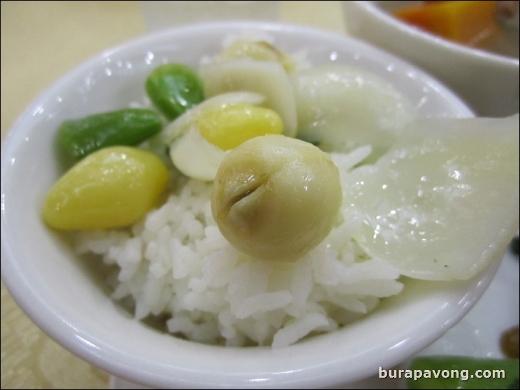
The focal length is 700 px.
the white vegetable slice at x=348, y=109 width: 0.027 meters
real length of the yellow ginkgo nut at x=238, y=125: 0.017 meters
